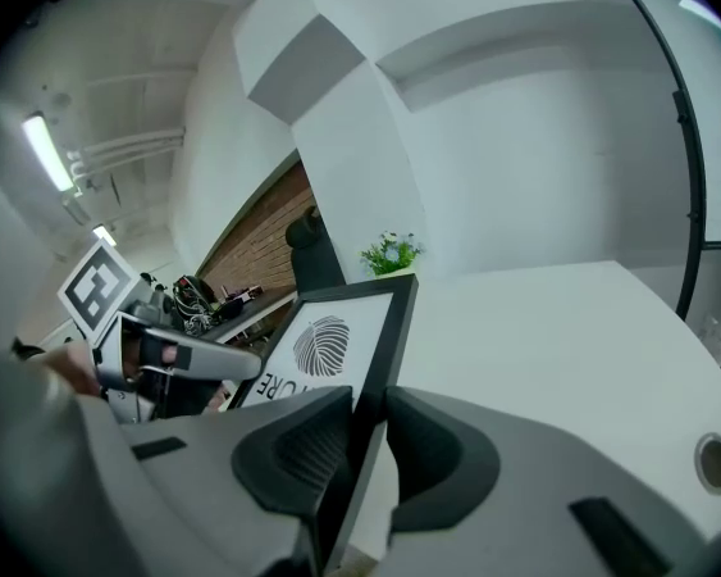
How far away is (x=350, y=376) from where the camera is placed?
126 millimetres

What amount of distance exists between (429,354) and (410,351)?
1.37 inches

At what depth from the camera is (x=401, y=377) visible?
262 mm

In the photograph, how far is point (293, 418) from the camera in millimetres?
68

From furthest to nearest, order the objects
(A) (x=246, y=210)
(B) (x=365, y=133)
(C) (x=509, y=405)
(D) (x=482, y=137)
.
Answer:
(A) (x=246, y=210) → (B) (x=365, y=133) → (D) (x=482, y=137) → (C) (x=509, y=405)

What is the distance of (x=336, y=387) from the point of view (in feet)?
0.334

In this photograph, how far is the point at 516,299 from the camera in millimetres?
323

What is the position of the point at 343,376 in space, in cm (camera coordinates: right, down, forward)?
(-1.2, 6.1, 12.8)

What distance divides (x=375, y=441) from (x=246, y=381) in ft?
0.420

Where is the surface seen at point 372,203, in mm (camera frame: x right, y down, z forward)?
(35, -278, 604)

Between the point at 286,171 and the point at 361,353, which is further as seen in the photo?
the point at 286,171

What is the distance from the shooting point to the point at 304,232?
92.4 cm

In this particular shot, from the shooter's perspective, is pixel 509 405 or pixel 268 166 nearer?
pixel 509 405

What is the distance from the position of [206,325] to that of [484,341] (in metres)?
1.518

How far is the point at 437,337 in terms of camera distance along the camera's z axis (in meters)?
0.319

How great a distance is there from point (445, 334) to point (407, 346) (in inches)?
2.80

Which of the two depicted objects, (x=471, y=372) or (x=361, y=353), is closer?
(x=361, y=353)

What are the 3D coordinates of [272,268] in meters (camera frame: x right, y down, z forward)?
(-0.744, -0.169, 1.567)

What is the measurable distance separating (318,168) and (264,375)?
737mm

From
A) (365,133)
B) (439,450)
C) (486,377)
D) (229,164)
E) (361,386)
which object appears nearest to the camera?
(439,450)

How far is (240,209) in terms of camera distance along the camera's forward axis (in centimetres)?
124.2

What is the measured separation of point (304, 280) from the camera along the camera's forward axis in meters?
1.097

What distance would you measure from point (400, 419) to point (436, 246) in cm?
56.9
